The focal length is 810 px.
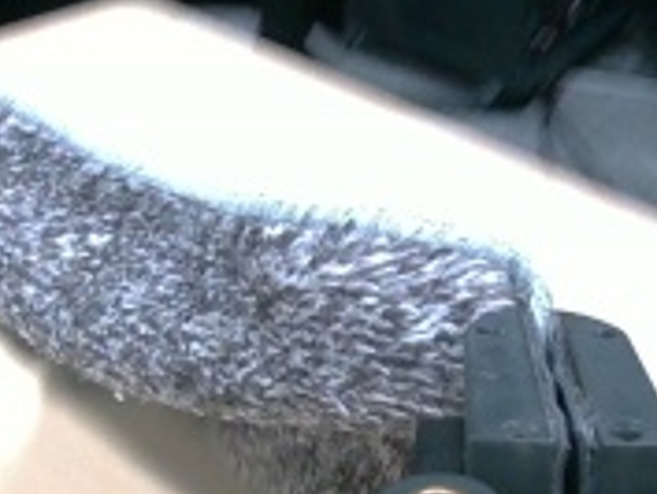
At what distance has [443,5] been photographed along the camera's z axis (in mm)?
2023

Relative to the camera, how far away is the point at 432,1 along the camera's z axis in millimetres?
2040

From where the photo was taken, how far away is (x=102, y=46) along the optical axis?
676mm

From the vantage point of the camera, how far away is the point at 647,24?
2.122 meters

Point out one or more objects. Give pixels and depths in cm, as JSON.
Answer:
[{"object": "cloth", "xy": [109, 276], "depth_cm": 18.5}]

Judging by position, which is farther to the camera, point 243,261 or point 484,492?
point 243,261

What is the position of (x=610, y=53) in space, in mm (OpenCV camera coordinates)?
(799, -548, 2236)

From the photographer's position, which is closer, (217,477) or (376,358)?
(376,358)

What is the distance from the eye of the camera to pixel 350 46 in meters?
2.244

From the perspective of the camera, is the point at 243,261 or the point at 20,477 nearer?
the point at 243,261

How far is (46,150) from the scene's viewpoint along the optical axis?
0.200 metres

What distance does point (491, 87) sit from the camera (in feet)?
6.692

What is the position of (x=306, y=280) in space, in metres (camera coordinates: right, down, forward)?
(-0.003, 0.006, 0.144)

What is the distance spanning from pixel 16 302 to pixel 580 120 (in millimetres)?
1936

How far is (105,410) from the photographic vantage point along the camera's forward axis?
0.379 metres

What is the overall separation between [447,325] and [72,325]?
10.2cm

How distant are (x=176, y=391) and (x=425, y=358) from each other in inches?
2.77
